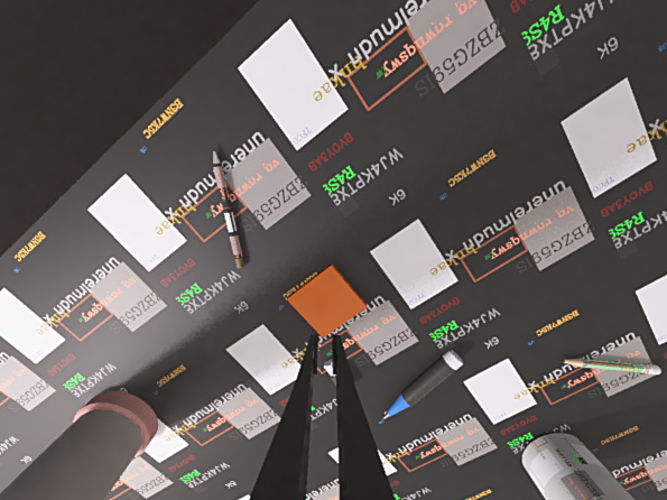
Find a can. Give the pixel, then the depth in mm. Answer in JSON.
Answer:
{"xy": [579, 482], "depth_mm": 273}

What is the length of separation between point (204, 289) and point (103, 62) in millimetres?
525

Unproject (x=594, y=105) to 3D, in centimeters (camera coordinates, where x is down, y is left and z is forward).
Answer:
(-12.0, -21.9, 22.7)

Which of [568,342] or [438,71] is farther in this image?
[568,342]

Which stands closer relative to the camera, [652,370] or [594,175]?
[594,175]

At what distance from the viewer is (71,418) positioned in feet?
1.04

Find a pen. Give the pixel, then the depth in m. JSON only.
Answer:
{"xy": [228, 210], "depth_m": 0.240}

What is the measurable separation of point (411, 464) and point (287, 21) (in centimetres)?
50.3

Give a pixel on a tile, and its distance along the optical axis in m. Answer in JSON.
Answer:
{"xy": [326, 301], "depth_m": 0.266}

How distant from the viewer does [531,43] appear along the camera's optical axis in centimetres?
21.4

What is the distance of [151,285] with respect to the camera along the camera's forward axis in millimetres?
268

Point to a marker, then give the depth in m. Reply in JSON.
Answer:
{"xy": [426, 382], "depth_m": 0.284}

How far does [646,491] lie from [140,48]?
108.4 centimetres

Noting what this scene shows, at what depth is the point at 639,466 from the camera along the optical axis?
1.123 feet

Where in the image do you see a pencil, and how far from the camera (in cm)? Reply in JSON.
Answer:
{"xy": [613, 366], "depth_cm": 28.8}

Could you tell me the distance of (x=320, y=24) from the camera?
8.22 inches

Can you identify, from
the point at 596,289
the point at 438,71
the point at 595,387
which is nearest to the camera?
the point at 438,71

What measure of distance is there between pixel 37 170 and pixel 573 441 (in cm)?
108.6

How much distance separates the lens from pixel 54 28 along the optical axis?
1.249 ft

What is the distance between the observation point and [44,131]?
20.18 inches

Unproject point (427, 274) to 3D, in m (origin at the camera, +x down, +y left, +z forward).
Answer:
(0.026, -0.095, 0.267)

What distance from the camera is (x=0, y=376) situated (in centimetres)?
29.8
